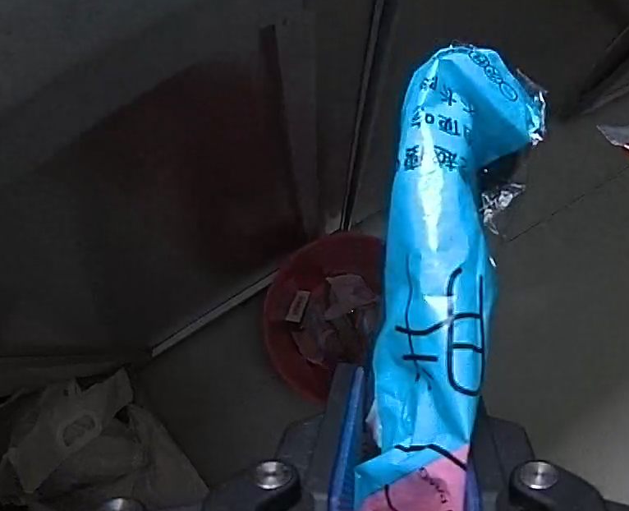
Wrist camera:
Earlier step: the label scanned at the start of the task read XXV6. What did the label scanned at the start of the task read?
It read XXV6.

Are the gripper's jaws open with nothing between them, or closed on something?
The gripper is closed on a crumpled plastic wrapper.

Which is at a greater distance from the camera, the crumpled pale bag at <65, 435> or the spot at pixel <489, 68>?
the crumpled pale bag at <65, 435>

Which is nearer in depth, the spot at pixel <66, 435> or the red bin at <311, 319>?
the spot at pixel <66, 435>

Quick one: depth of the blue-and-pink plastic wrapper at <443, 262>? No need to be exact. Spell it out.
eight centimetres

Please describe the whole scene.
A gripper holds up a crumpled blue and pink wrapper with dark printed characters on it. Below it, a round red bin with some litter inside stands on a grey floor. A pale plastic bag lies at the lower left, and a dark panel stands behind the bin.

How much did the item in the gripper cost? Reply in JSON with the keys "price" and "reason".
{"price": null, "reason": "The photo does not show what it cost, so I can't tell."}

